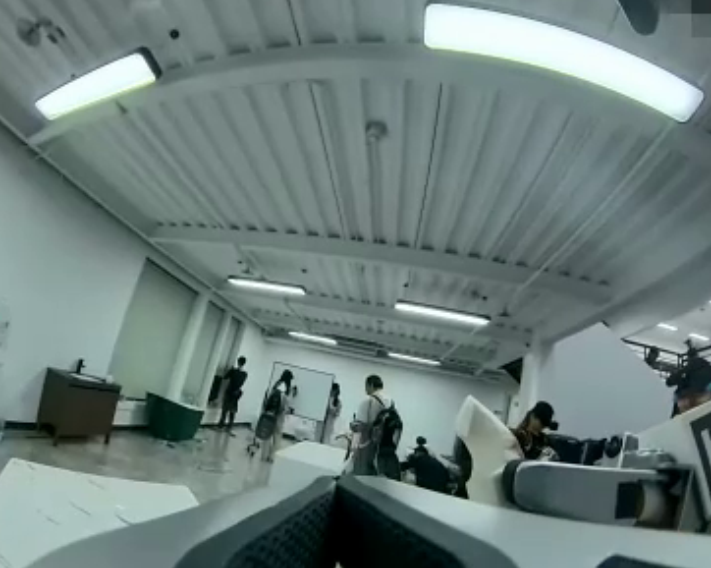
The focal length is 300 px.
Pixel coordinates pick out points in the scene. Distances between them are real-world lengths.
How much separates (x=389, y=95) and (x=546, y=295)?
3.006 meters

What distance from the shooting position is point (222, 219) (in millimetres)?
3323

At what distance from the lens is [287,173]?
2.472 m

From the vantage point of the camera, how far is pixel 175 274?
4.512 metres

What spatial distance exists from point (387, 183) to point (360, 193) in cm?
27.9

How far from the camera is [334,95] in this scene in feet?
5.675

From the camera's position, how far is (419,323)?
4742mm

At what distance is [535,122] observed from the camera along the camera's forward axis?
62.12 inches

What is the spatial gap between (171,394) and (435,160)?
5.340 metres

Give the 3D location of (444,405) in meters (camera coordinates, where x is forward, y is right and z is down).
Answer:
(5.464, 1.818, 2.380)

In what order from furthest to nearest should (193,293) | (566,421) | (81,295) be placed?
(193,293), (566,421), (81,295)

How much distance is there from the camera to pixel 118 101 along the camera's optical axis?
1.571m

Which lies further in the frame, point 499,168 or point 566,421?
point 566,421

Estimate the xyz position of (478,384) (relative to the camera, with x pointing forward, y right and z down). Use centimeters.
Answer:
(560.7, 253.9, 198.0)

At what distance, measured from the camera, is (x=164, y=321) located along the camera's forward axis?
4427mm

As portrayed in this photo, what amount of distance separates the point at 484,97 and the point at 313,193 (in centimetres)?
159.7

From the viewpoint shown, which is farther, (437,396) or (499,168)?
(437,396)

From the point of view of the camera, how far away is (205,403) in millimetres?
4763

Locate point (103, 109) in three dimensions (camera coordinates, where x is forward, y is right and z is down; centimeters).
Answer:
(162.7, -177.8, -136.5)

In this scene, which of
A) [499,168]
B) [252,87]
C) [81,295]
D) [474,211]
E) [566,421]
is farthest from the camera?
[566,421]

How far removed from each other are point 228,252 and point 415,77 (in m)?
3.543

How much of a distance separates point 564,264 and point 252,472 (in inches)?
181.50

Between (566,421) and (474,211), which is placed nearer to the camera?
(474,211)
